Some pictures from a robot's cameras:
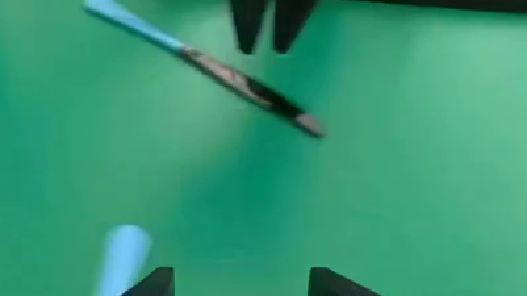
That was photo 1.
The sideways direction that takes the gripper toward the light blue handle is left.
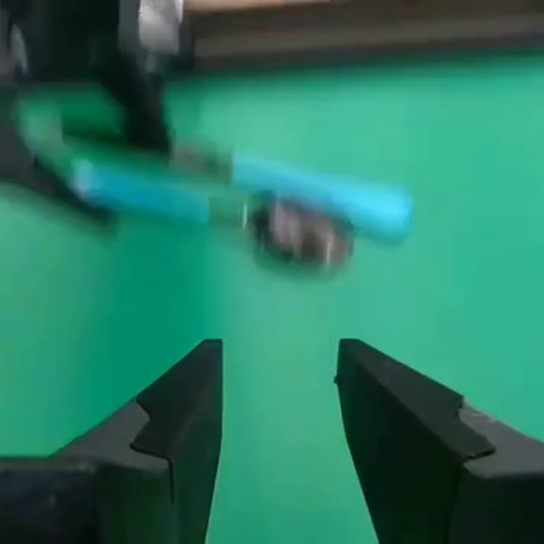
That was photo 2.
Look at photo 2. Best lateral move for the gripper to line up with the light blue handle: right.
